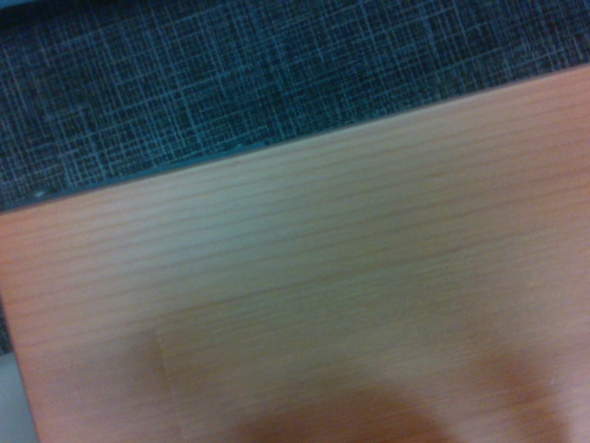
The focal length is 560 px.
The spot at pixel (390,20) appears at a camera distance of 704 mm.
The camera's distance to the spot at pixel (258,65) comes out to 707 mm.
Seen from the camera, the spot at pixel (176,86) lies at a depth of 709 mm.
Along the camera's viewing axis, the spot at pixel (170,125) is 710 mm out.
